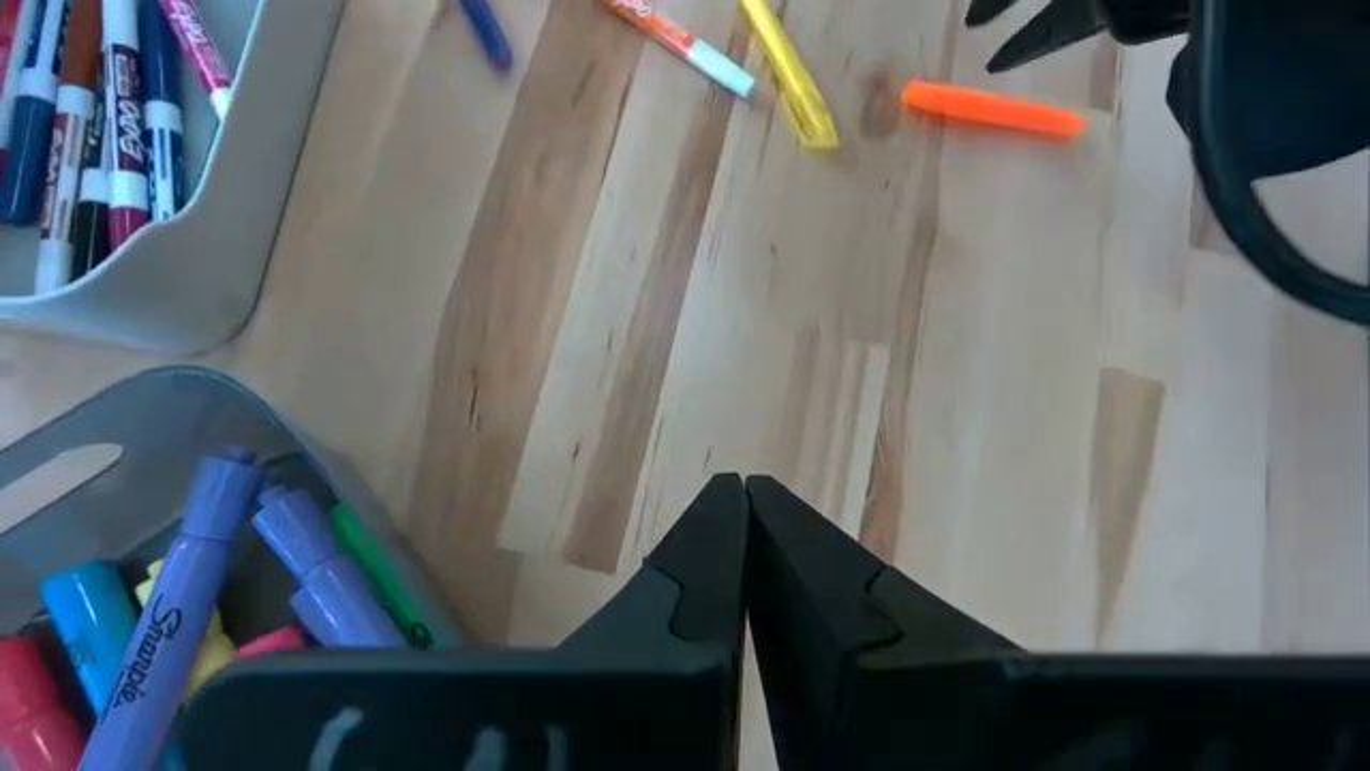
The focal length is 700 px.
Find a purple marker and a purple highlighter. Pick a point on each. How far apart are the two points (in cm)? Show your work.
Purple marker: at (174, 622), depth ≈ 20.0 cm
Purple highlighter: at (339, 611), depth ≈ 20.1 cm
Offset across the image ≈ 4.7 cm
Depth offset = 20.1 - 20.0 = 0.1 cm
Distance = √(offset across the image² + depth offset²) = √(4.7² + 0.1²) = 4.7 cm
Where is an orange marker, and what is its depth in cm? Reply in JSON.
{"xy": [957, 103], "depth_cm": 30.8}
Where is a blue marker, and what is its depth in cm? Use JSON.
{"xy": [35, 99], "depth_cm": 24.6}
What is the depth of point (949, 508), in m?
0.275
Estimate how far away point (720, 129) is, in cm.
29.7
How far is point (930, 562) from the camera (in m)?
0.269
